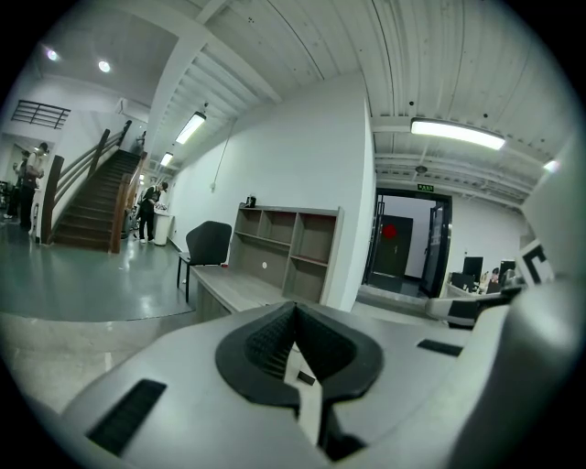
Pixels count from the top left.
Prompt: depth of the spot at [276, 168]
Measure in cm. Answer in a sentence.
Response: The distance between the lens and the spot at [276, 168] is 118.7 cm.

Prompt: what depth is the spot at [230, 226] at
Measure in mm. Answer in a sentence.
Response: Measured from the camera, the spot at [230, 226] is 1274 mm away.

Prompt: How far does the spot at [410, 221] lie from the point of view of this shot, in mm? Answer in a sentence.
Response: The camera is separated from the spot at [410, 221] by 3170 mm.

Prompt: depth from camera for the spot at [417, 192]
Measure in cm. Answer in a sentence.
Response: The camera sees the spot at [417, 192] at a depth of 266.1 cm.

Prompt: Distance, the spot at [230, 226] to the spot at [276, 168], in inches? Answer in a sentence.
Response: From the spot at [230, 226] to the spot at [276, 168] it is 27.9 in.

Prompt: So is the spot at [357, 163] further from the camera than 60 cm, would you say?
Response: Yes

